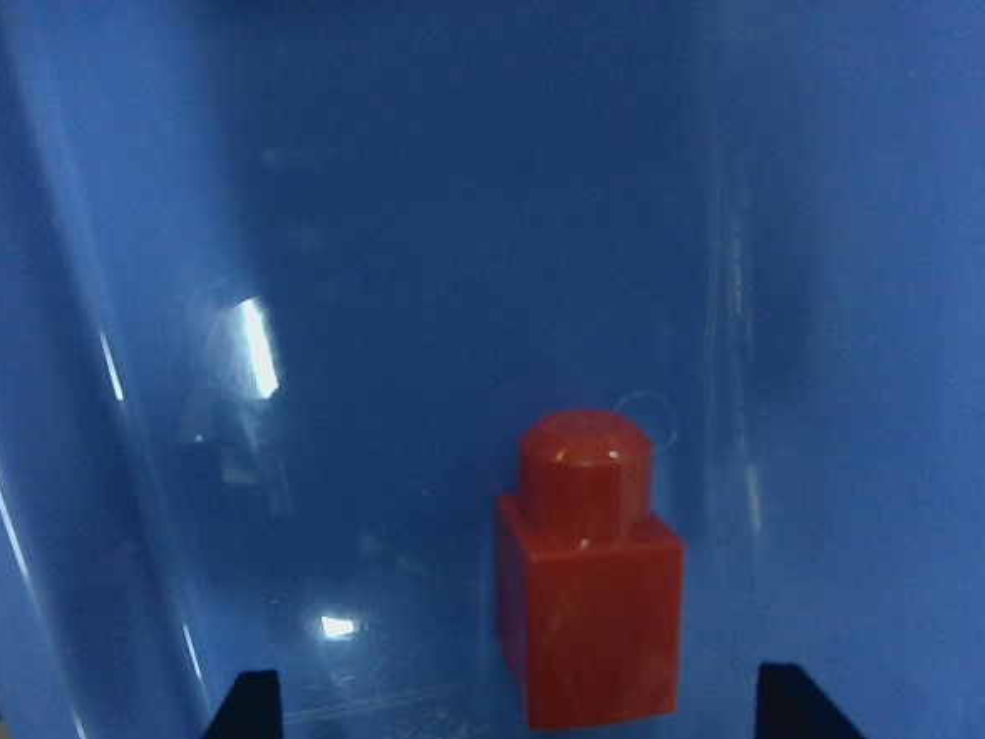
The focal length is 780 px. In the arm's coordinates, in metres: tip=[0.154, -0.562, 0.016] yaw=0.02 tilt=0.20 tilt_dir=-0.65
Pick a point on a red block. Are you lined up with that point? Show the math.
Red block: at (592, 578)
Where the gripper would land: (513, 683)
Offset right in the image ≈ 0.014 m
Offset up in the image ≈ 0.026 m
Image right, in the arm's axes = (cos(yaw), sin(yaw)) = (cos(0.02), sin(0.02)) = (1.000, 0.020)
Image up, in the arm's axes = (-sin(yaw), cos(yaw)) = (-0.020, 1.000)
Move = offset right × image right + offset up × image up = 0.014 × (1.000, 0.020) + 0.026 × (-0.020, 1.000) = (0.013, 0.026) m
Target = tip + move = (0.154, -0.562) + (0.013, 0.026) = (0.167, -0.536) m
Length of the move = √(0.013² + 0.026²) = 0.029 m
Lined up (within 0.02 m)? 0.029 ≥ 0.02, so no
